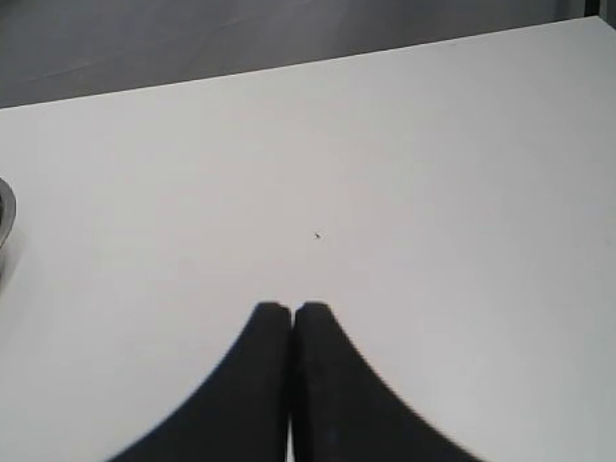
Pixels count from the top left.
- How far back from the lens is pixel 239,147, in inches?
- about 21.1 inches
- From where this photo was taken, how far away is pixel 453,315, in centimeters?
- about 35.6 centimeters
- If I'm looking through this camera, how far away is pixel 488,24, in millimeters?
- about 1037 millimeters
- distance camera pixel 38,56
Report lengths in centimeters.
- about 101.9 centimeters
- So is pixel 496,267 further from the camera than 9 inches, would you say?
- yes
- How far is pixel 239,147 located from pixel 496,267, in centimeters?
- about 24.1 centimeters
